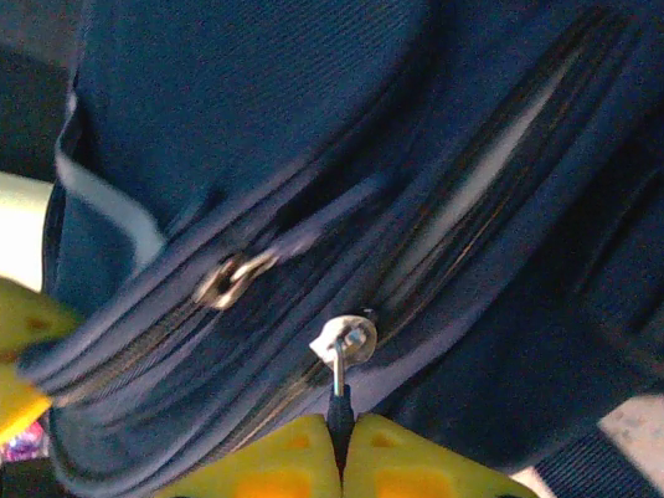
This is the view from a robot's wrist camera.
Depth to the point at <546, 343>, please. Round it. Somewhere near 10 cm.
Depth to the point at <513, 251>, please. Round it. Somewhere near 10 cm.
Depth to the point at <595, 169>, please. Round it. Somewhere near 9 cm.
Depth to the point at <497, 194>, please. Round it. Somewhere near 10 cm.
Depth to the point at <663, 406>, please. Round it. Somewhere near 12 cm.
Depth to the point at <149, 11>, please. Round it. Somewhere near 19 cm.
